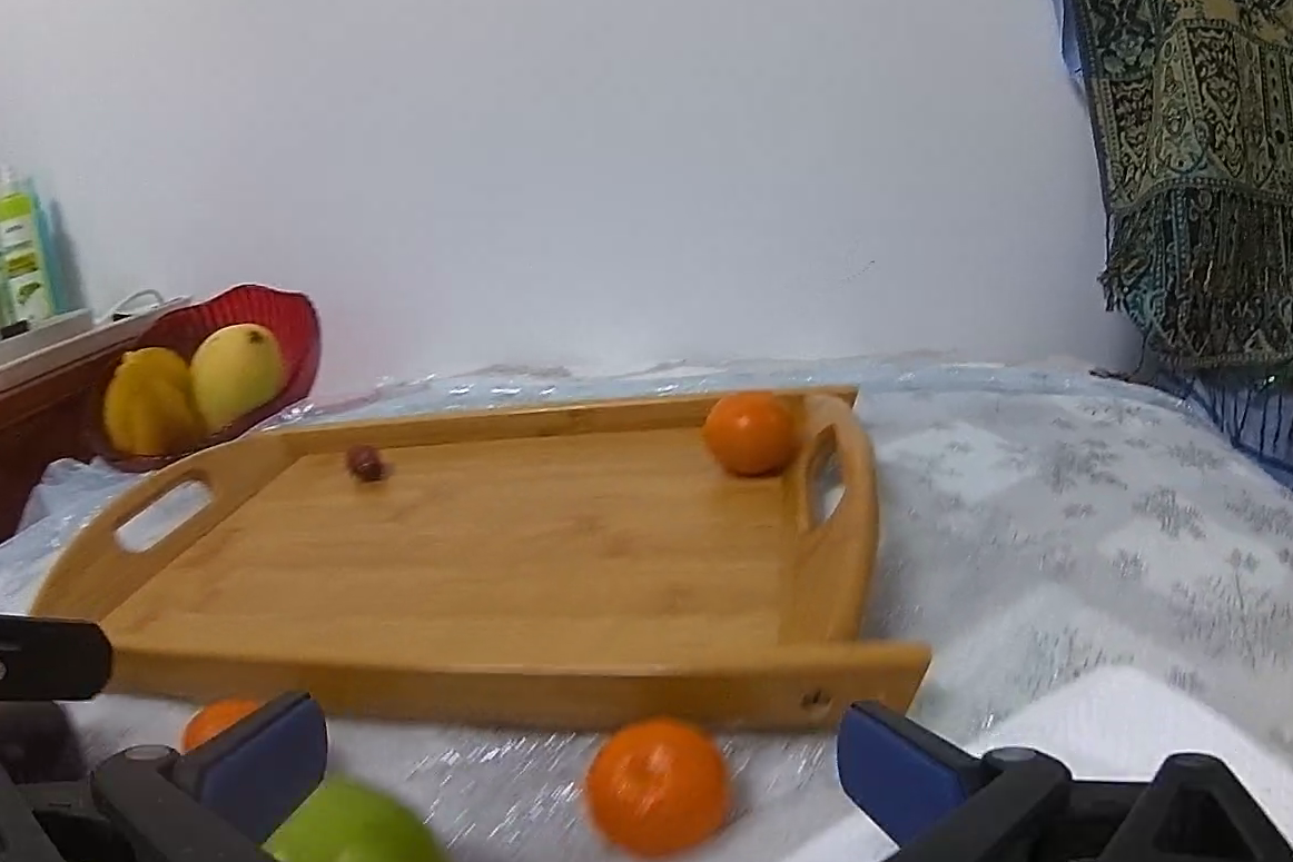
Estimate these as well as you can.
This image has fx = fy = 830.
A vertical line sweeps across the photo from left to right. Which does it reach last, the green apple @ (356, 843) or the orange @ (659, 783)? the orange
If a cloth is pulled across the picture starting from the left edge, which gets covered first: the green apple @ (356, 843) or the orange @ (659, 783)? the green apple
